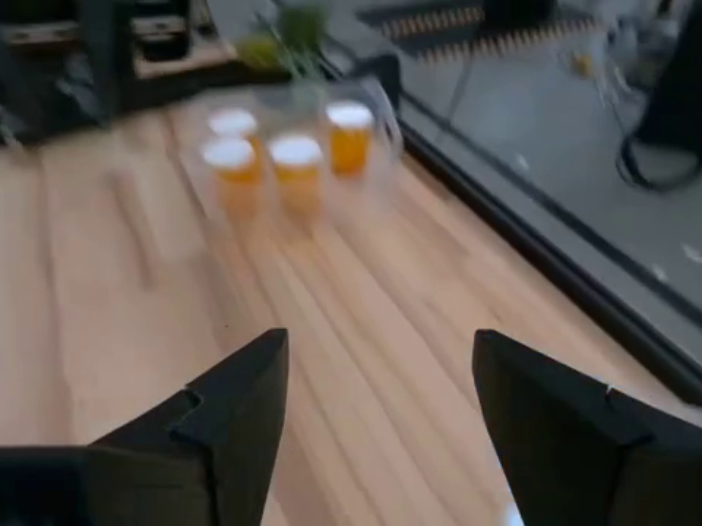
Prompt: Along the gripper's pointing direction, would the medicine bottles seen at x=297, y=164 lie beyond a 6 inches advance? Answer in JSON.
Response: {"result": true}

Prompt: Which side would I find the medicine bottles seen at x=297, y=164 on relative to my fingers, left or right? Answer in JSON.
Response: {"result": "left"}

